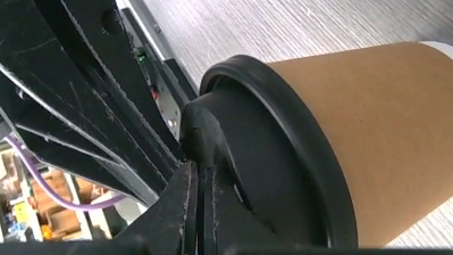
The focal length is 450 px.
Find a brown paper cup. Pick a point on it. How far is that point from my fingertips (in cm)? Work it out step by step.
Where the fingertips would meet: pixel (204, 174), depth ≈ 14.9 cm
Brown paper cup: pixel (409, 114), depth ≈ 14.1 cm
Ahead = object depth - fingertip depth = 14.1 - 14.9 = -0.8 cm
Right of the fingertips ≈ 6.5 cm
Down from the fingertips ≈ -2.0 cm
Straight-line distance = √(ahead² + right² + down²) = √((-0.8)² + 6.5² + (-2.0)²) = 6.8 cm
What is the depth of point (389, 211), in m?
0.134
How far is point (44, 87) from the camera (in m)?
0.137
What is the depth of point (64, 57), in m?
0.140
